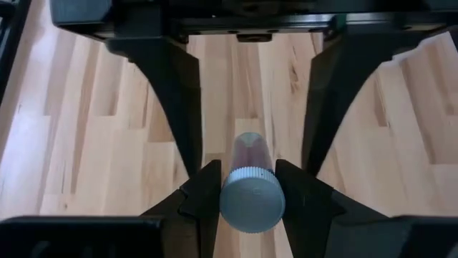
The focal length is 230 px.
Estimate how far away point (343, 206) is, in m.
0.064
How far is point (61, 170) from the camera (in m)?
0.327
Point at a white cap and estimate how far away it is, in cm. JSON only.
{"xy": [252, 197], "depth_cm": 8.8}
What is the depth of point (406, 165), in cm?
31.8
